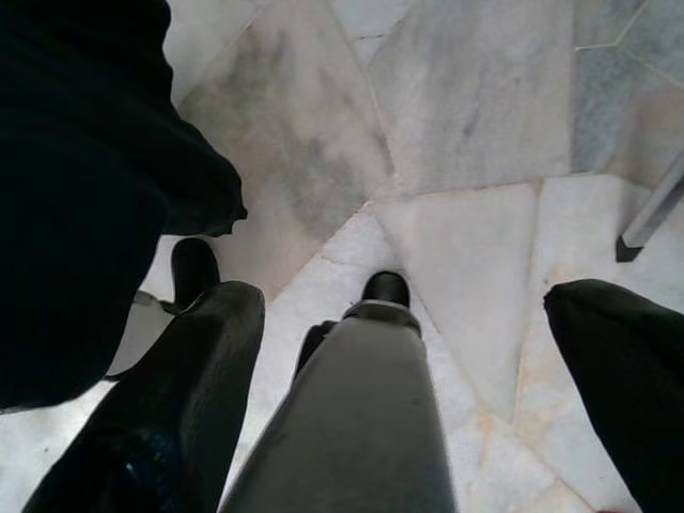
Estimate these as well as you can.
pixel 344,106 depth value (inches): 24.1
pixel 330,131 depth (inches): 24.3
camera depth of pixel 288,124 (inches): 24.5
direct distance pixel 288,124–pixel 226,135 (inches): 3.7
